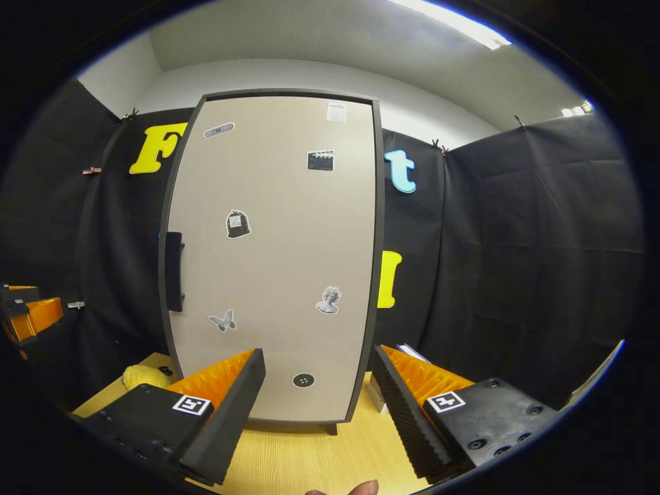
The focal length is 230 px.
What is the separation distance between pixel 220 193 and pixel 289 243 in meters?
0.162

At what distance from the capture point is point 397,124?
1062 mm

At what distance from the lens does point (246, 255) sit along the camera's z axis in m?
0.353

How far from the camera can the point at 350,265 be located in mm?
380

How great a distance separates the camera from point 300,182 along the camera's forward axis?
1.202 feet

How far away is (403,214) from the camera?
3.395 ft

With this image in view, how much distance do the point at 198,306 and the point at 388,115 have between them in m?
1.378

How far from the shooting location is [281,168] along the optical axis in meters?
0.361

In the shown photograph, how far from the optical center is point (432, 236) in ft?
3.512

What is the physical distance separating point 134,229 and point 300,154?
2.721 feet

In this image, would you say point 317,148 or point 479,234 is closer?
point 317,148

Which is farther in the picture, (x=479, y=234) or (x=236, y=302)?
(x=479, y=234)

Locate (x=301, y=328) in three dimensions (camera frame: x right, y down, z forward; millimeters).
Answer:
(-50, 166, 368)

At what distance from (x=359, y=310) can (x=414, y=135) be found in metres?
1.215

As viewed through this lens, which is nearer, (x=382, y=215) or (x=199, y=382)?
(x=199, y=382)

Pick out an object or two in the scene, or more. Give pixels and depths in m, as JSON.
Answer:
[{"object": "closed cabinet door", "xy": [274, 254], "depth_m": 0.360}]

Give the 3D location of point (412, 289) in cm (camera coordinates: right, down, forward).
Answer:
(42.2, 23.8, 105.1)

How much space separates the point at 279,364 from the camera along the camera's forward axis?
362 mm
